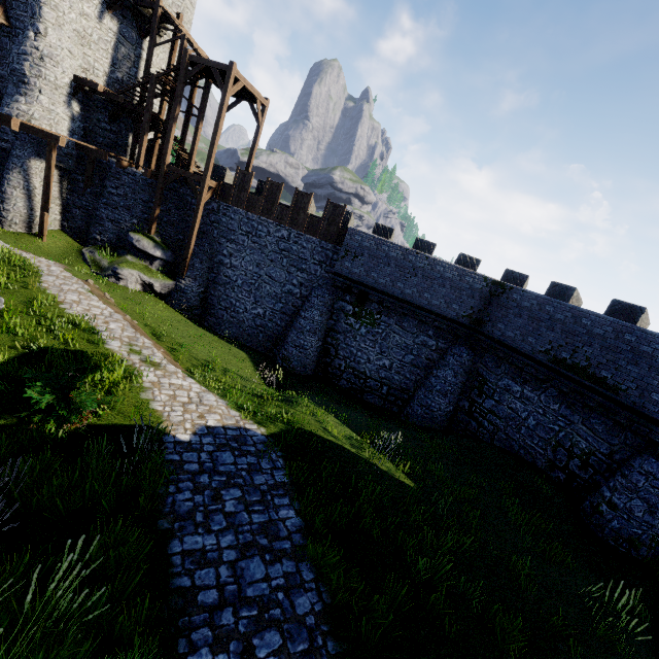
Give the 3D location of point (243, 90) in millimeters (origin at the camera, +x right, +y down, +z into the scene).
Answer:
(-5125, -14270, 19641)

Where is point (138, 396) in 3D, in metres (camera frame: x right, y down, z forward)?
(-5.23, 1.85, 9.02)

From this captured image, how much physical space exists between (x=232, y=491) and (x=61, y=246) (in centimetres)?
2078

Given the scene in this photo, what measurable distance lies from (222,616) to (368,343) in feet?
49.4

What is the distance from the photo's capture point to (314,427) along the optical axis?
11.0 metres

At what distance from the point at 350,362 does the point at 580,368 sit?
35.8 feet

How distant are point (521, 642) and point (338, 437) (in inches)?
249

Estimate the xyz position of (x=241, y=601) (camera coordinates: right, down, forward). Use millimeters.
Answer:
(-1414, 4375, 5293)

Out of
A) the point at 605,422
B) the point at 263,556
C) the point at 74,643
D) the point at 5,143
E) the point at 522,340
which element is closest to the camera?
the point at 74,643

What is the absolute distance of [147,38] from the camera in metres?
22.7

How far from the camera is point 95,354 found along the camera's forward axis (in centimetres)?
1007

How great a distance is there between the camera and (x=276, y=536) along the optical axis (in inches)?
258

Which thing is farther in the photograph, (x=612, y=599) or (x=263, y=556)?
(x=612, y=599)

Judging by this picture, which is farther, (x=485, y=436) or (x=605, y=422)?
(x=485, y=436)

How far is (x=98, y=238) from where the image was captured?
2091 cm

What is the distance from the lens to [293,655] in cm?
488

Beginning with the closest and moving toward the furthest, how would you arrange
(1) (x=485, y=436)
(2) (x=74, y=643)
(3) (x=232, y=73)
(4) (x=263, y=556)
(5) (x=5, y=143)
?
(2) (x=74, y=643) < (4) (x=263, y=556) < (1) (x=485, y=436) < (3) (x=232, y=73) < (5) (x=5, y=143)

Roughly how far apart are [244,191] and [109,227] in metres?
9.06

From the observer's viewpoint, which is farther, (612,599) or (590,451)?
(590,451)

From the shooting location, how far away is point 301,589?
5.79m

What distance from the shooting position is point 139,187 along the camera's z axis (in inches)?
811

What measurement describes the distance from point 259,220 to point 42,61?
565 inches

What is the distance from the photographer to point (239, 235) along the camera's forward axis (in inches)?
800
